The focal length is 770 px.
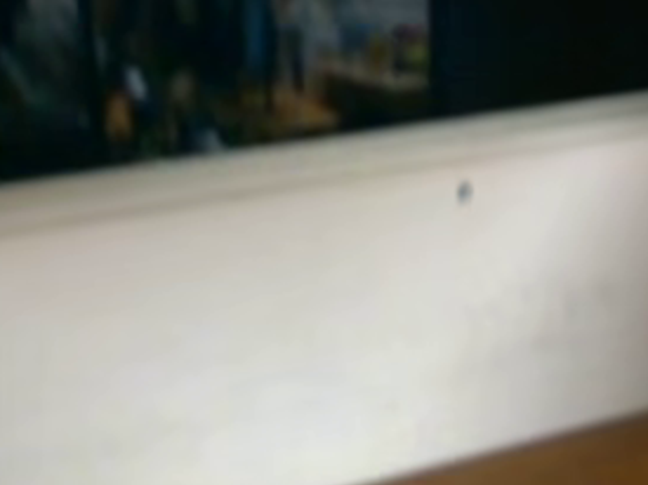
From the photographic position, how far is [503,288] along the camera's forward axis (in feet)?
2.811

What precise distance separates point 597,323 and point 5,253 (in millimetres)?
671

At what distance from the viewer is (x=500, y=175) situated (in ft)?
2.650

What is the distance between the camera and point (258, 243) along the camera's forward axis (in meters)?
0.714

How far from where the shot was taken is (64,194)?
2.048 ft

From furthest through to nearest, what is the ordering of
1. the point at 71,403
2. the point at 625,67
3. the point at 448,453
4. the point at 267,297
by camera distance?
1. the point at 448,453
2. the point at 625,67
3. the point at 267,297
4. the point at 71,403

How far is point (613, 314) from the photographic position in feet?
3.089

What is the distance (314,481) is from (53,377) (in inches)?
12.74

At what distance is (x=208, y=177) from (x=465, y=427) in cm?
44.4

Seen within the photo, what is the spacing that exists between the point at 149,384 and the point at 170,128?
0.796 feet

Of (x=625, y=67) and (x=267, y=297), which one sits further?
(x=625, y=67)

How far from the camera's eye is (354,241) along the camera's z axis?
29.86 inches

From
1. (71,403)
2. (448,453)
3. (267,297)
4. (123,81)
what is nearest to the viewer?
(123,81)

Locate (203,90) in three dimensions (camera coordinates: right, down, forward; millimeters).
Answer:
(-105, -130, 663)

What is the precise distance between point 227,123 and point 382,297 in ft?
0.803

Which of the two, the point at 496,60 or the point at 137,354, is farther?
the point at 496,60

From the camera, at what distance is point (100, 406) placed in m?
0.696

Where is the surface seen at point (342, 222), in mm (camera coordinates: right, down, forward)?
(15, -18, 745)

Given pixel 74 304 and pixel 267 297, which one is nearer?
pixel 74 304

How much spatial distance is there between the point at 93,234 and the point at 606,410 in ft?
2.262

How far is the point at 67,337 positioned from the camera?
26.01 inches

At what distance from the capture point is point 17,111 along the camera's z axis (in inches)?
23.66

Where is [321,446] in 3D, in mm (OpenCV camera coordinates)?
(-4, 222, 826)
